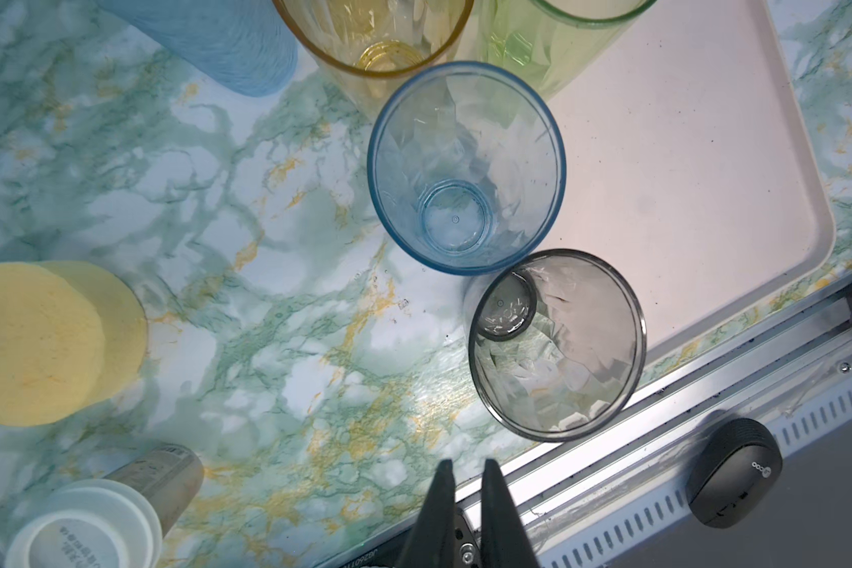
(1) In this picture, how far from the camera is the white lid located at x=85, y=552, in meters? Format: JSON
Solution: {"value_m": 0.201}
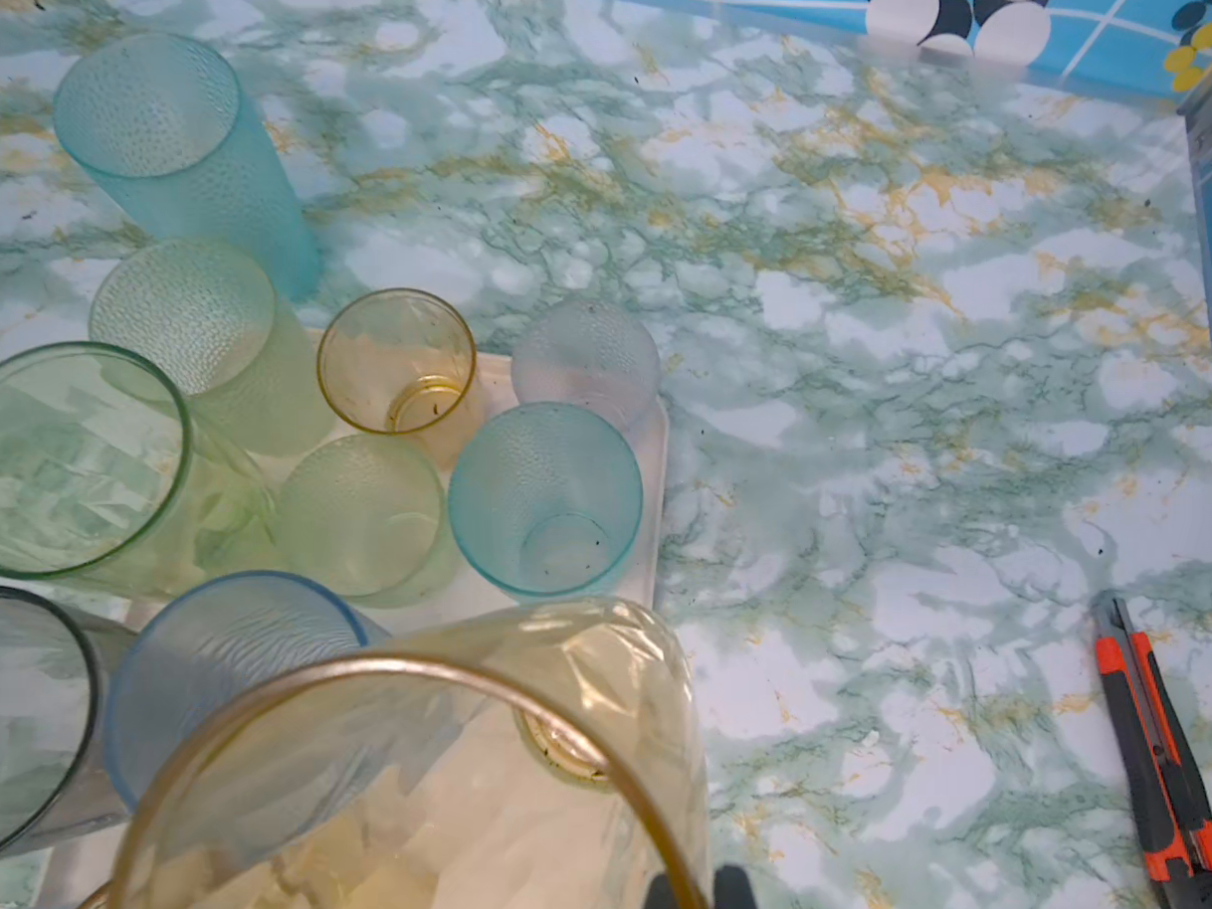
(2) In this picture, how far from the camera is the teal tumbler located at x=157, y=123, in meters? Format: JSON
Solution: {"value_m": 0.309}
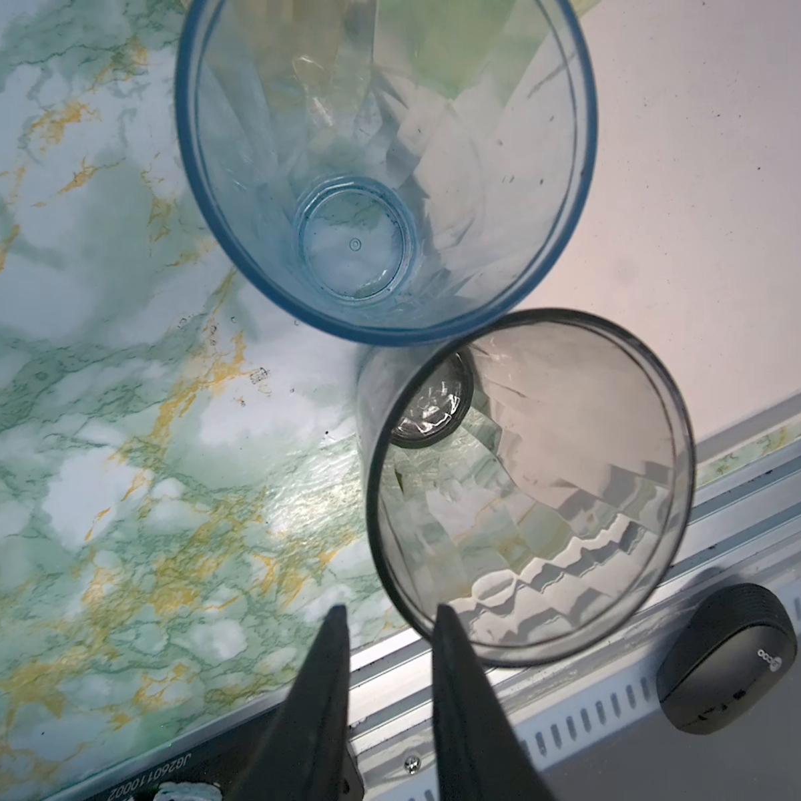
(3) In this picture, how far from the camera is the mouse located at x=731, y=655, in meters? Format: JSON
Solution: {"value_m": 0.265}
